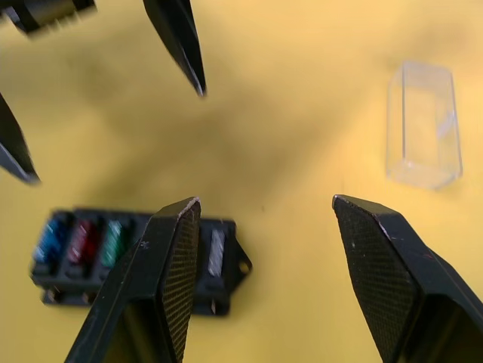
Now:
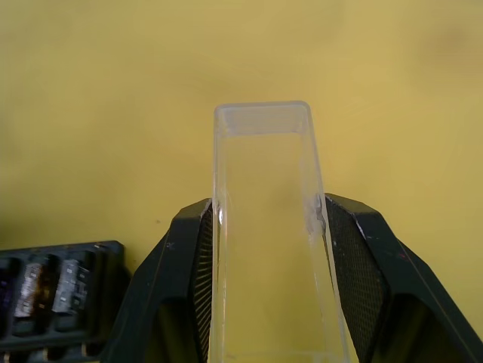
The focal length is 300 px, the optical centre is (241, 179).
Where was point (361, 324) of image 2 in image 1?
on the gripper
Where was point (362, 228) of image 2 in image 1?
on the gripper
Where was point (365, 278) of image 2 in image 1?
on the gripper
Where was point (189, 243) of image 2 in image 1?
on the gripper
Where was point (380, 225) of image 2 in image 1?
on the gripper
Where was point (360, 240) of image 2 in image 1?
on the gripper
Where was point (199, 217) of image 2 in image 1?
on the gripper
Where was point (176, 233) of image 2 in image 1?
on the gripper
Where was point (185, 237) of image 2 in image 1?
on the gripper
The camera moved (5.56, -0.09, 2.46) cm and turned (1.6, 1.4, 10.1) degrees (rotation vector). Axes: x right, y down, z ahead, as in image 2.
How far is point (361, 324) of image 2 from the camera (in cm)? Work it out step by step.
In image 1: it moves with the camera, so can't triangulate
Depth ≈ 6.8 cm
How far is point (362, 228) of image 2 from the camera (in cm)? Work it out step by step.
In image 1: it moves with the camera, so can't triangulate
Depth ≈ 7.0 cm
